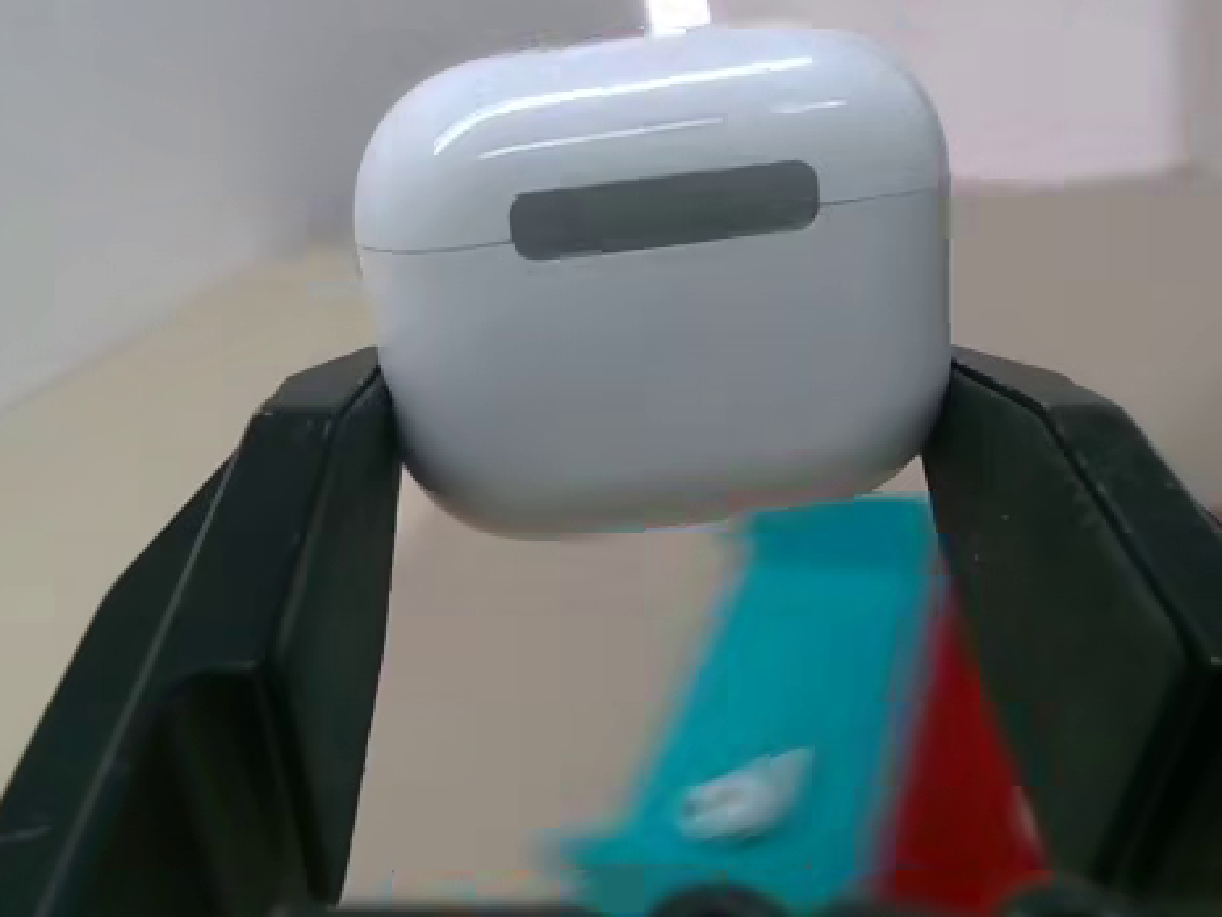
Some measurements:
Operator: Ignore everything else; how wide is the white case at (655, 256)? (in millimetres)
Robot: 47 mm
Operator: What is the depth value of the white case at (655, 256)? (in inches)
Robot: 3.3 in
